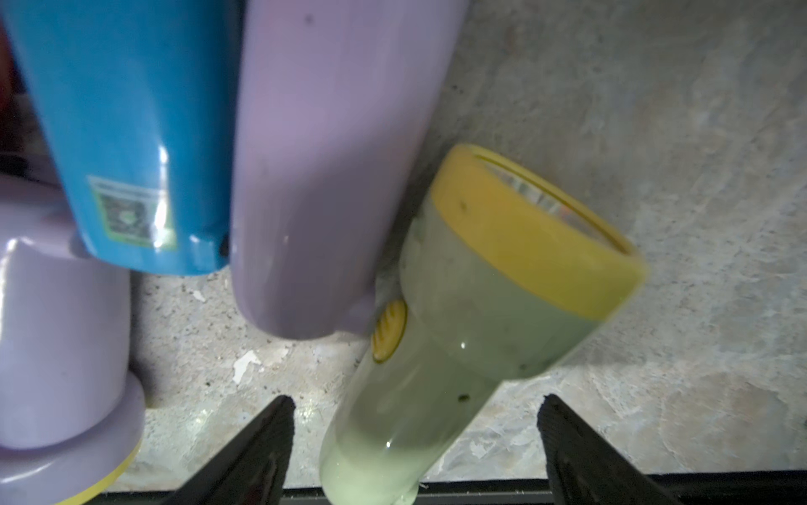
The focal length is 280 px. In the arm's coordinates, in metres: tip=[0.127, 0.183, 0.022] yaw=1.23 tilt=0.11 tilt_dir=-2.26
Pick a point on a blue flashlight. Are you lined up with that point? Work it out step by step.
Blue flashlight: at (127, 143)
Going straight down, the gripper lands at: (411, 411)
Gap right in the picture ≈ -0.060 m
Gap up in the picture ≈ 0.080 m
Picture right, in the arm's axes = (cos(yaw), sin(yaw)) = (cos(1.23), sin(1.23)) = (0.334, 0.942)
Picture up, in the arm's axes = (-sin(yaw), cos(yaw)) = (-0.942, 0.334)
Move = gap right * picture right + gap up * picture up = -0.060 * (0.334, 0.942) + 0.080 * (-0.942, 0.334) = (-0.095, -0.030) m
Target = tip + move = (0.127, 0.183) + (-0.095, -0.030) = (0.032, 0.153) m
Distance to move = sqrt((-0.095)^2 + (-0.030)^2) = 0.100 m
Lined up (within 0.02 m)? 0.100 >= 0.02, so no
